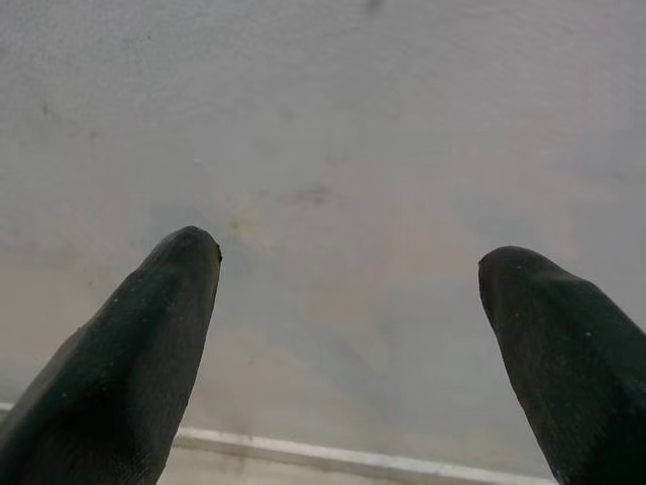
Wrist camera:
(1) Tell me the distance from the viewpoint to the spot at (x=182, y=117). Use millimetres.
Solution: 290 mm
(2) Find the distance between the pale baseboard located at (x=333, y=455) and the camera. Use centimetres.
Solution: 77.7 cm
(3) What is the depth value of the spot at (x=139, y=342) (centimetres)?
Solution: 6.2 cm
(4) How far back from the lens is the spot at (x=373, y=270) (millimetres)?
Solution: 369 mm
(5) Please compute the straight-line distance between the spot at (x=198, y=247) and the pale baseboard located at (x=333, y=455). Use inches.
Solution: 31.6 in
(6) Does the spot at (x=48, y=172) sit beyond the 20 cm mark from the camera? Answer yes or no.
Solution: Yes
